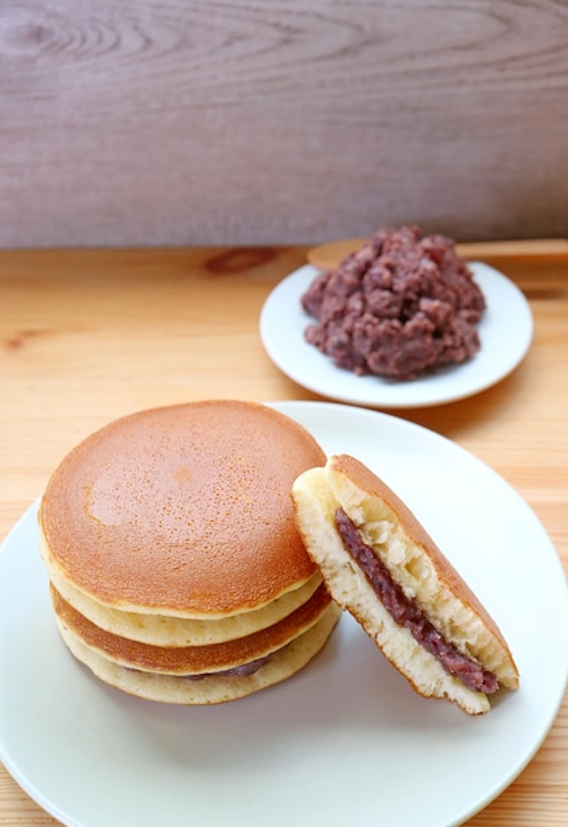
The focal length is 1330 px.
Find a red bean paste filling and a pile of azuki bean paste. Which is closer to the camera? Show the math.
Red bean paste filling: at (412, 612), depth ≈ 40.8 cm
Pile of azuki bean paste: at (396, 307), depth ≈ 56.0 cm
Depths: 40.8 < 56.0
Closer to the camera: red bean paste filling
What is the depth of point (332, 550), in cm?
40.4
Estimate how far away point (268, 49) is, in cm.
61.7
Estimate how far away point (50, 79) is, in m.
0.63
